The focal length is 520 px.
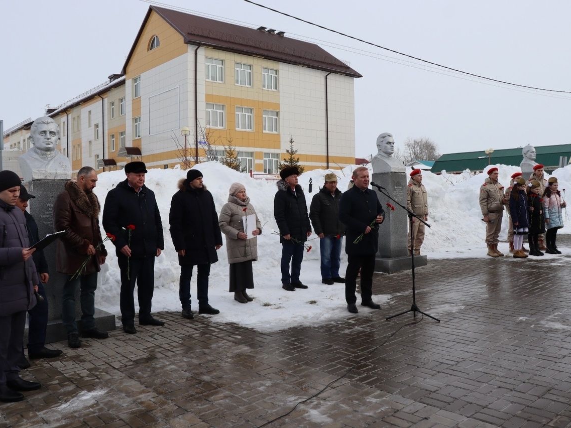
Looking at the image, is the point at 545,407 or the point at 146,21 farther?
the point at 146,21

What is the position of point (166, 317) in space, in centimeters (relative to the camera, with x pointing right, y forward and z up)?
(-172, 747, -150)

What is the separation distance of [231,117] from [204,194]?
27390 millimetres

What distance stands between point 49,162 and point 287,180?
165 inches

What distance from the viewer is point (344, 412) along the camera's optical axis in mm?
4111

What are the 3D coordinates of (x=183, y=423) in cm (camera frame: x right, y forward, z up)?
(-78, 395, -160)

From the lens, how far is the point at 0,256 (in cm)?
436

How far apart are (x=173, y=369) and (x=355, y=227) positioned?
348 centimetres

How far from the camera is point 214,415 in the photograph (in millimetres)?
4092

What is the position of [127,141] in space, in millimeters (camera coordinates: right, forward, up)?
(-12006, 39275, 5528)

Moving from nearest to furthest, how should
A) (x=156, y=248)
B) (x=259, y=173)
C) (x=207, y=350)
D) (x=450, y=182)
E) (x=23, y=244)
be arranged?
(x=23, y=244) < (x=207, y=350) < (x=156, y=248) < (x=450, y=182) < (x=259, y=173)

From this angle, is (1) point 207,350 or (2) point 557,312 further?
(2) point 557,312

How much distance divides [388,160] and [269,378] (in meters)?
7.49

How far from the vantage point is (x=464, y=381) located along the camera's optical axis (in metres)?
4.76

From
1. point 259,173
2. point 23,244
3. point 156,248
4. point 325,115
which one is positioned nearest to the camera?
point 23,244

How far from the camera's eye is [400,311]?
24.7ft

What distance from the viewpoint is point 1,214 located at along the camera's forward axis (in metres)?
4.54

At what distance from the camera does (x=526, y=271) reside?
1082cm

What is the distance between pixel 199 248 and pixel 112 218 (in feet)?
4.56

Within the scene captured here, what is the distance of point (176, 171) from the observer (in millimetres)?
14857

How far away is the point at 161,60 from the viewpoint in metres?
34.7

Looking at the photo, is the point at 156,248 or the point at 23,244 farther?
the point at 156,248

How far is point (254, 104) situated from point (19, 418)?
107 feet
